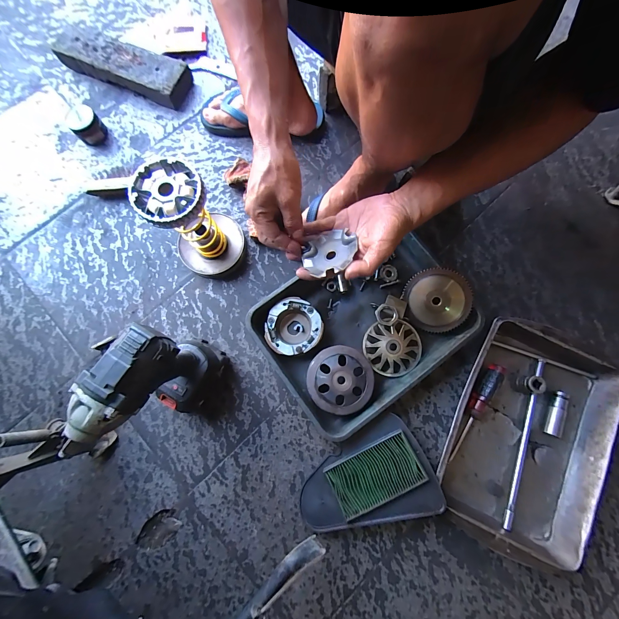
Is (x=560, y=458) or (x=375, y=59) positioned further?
(x=560, y=458)

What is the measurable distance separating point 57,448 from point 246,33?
607 mm

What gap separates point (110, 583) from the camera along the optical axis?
454 millimetres

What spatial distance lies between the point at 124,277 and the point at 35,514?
427 mm

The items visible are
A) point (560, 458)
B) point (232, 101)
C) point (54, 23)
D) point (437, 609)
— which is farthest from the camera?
point (54, 23)

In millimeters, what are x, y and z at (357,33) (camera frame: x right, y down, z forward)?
(31, -175, 177)

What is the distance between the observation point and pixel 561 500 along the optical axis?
18.64 inches

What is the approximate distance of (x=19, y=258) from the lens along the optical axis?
557 millimetres

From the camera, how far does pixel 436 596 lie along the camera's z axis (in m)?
0.453

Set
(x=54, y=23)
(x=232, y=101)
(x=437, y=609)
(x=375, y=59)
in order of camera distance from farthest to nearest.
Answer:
(x=54, y=23), (x=232, y=101), (x=437, y=609), (x=375, y=59)

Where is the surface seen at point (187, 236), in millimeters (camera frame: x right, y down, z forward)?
(-219, -130, 500)

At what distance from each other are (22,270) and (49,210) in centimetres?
13.4

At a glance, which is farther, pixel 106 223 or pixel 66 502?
pixel 106 223

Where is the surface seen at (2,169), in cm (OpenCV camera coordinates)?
(-65.4, -29.7, 59.3)

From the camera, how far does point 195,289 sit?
55.1 centimetres

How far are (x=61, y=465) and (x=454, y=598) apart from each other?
2.277ft

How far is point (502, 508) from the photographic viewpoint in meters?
0.474

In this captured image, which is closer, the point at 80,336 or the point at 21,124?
the point at 80,336

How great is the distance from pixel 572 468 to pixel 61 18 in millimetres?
1445

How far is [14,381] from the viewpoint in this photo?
1.682 ft

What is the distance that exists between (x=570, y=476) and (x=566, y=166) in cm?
61.8

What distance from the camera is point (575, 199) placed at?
0.586 m

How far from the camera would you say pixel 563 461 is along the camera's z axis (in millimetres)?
492
